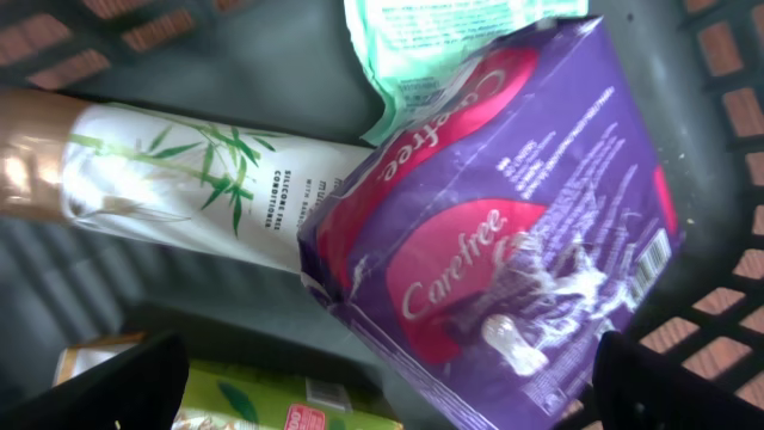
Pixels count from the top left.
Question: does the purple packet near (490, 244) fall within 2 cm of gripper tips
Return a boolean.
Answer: False

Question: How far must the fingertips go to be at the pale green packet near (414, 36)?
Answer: Approx. 138 mm.

